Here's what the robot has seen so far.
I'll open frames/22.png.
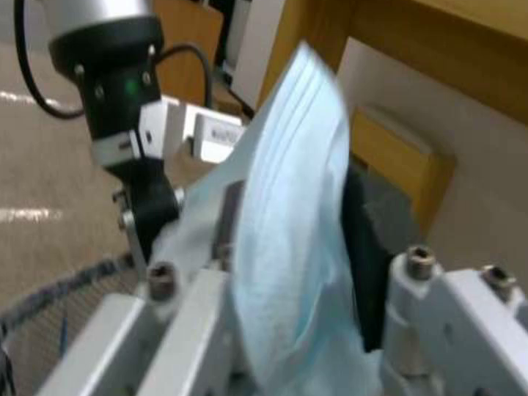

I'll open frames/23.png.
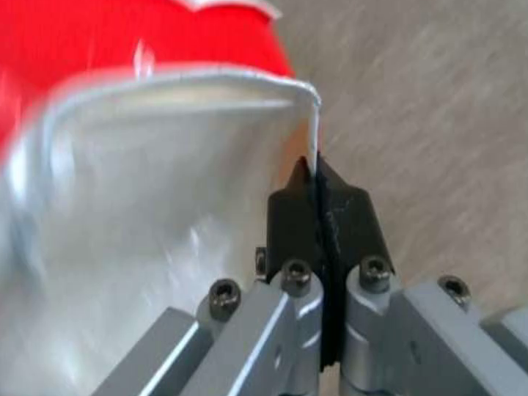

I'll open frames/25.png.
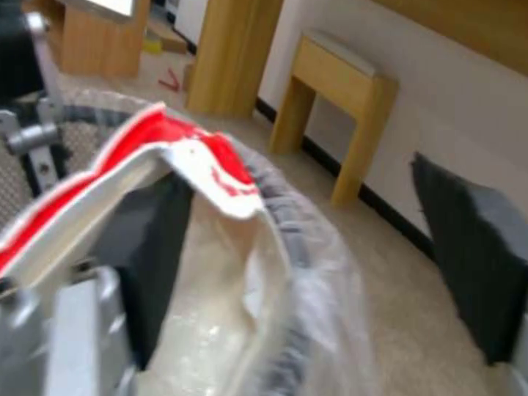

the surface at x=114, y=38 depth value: 143 cm
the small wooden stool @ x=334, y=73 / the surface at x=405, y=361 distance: 80 cm
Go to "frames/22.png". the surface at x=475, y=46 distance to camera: 123 cm
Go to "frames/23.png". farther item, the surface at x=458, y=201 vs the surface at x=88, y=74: the surface at x=458, y=201
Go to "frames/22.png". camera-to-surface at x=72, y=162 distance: 118 cm
